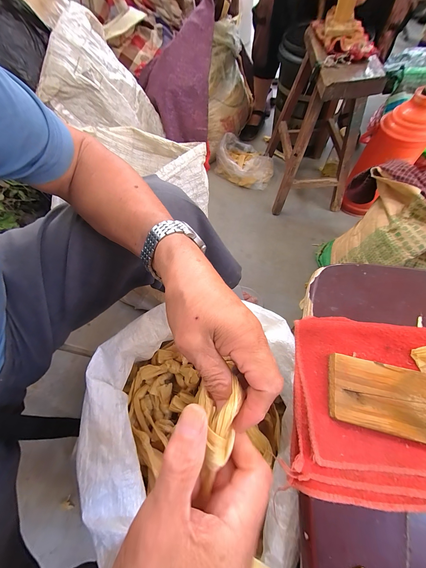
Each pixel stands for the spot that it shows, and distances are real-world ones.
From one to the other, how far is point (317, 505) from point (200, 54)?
1.286 metres

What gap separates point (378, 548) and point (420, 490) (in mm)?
59

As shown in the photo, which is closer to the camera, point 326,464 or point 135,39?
point 326,464

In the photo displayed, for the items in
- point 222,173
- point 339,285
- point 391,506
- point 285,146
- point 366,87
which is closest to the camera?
point 391,506

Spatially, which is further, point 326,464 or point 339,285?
point 339,285

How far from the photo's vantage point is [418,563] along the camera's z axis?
179mm

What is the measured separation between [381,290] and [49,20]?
1099mm

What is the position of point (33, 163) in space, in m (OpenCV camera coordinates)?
(-0.177, -0.119, 0.220)

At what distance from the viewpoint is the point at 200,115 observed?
94.2 cm

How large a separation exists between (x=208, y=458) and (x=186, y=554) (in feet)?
0.142

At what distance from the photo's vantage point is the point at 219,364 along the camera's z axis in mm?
170

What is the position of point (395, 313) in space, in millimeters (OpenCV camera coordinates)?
(217, 36, 269)

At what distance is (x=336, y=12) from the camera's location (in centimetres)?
66.8

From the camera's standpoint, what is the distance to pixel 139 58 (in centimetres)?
121.9

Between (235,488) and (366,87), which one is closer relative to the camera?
(235,488)

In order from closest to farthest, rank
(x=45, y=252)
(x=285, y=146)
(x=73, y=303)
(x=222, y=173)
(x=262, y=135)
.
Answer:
(x=45, y=252)
(x=73, y=303)
(x=285, y=146)
(x=222, y=173)
(x=262, y=135)

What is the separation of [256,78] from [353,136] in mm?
680

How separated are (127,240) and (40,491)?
2.266 feet

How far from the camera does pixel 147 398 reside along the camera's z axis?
387mm

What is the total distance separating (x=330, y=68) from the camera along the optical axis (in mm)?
597

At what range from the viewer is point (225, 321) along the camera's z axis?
16.1cm

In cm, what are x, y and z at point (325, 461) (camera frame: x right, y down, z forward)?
(10.1, 16.0, 20.2)

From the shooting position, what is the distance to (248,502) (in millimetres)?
136
